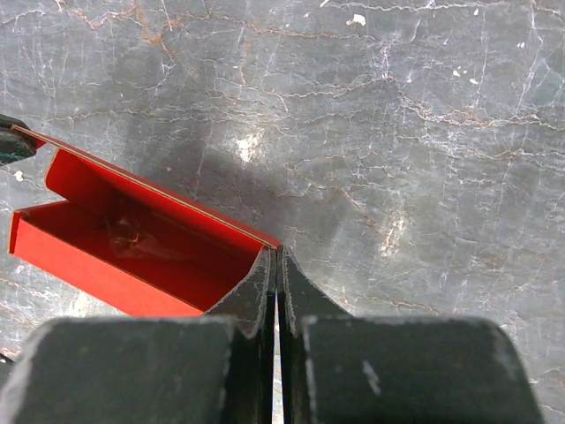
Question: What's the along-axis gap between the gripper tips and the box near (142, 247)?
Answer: About 36 mm.

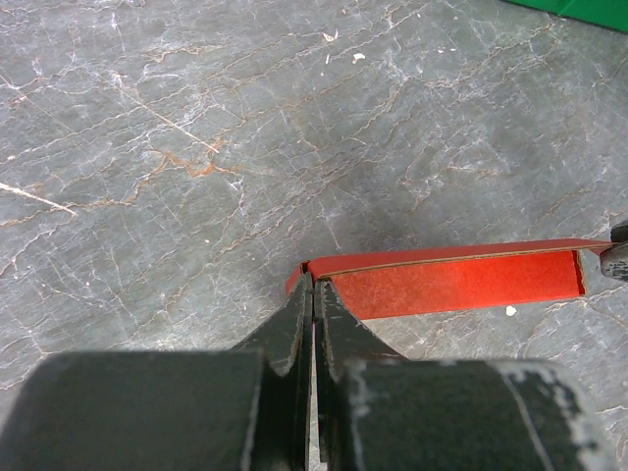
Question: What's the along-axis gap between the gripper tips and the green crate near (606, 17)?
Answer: About 246 mm.

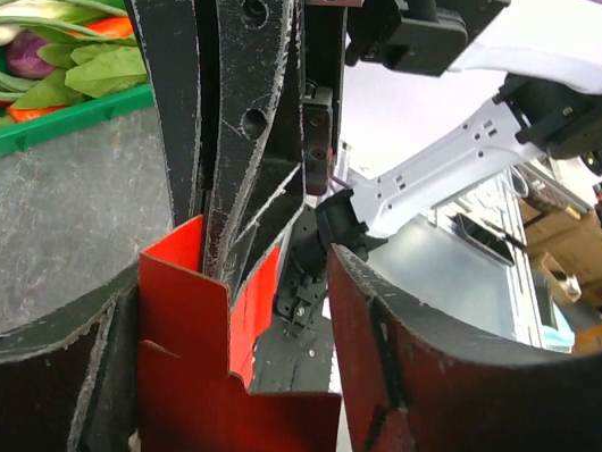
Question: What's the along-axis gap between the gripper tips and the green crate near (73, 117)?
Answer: About 323 mm.

